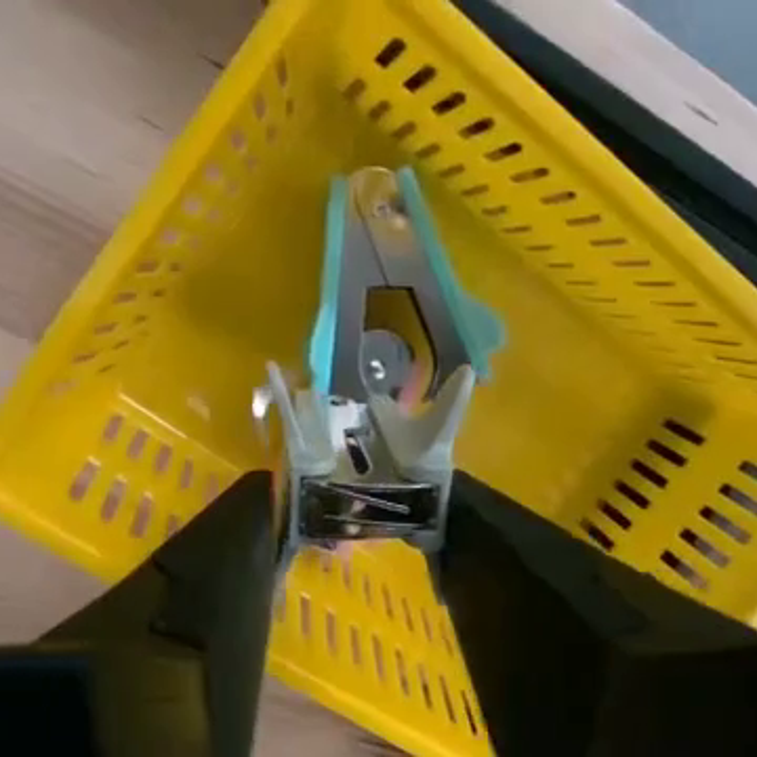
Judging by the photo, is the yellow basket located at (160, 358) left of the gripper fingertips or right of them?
left
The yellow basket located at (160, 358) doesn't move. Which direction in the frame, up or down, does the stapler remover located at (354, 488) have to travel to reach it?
up
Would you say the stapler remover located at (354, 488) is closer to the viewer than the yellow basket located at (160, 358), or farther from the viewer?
closer
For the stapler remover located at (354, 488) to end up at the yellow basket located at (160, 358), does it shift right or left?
left
